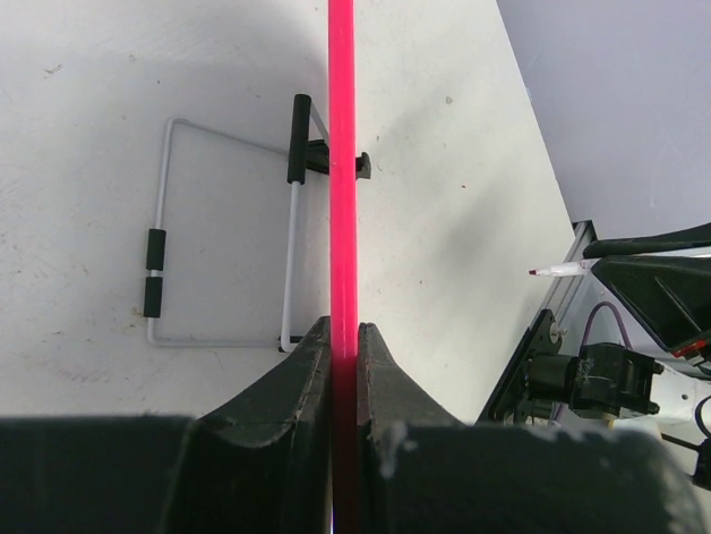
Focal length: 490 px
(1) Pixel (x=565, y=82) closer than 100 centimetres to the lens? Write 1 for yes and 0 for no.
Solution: 1
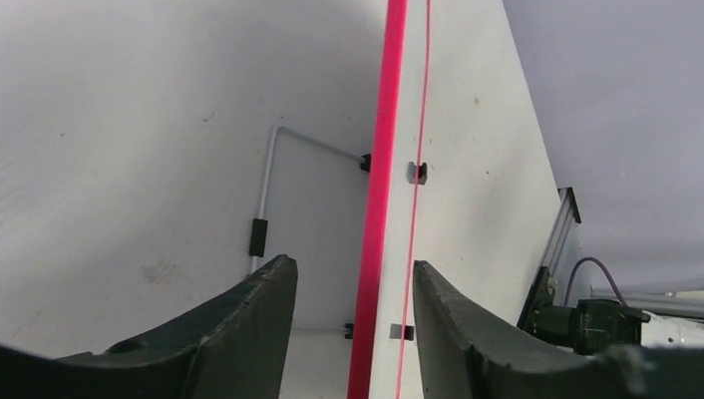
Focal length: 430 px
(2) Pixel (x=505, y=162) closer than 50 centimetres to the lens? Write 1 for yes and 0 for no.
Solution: 0
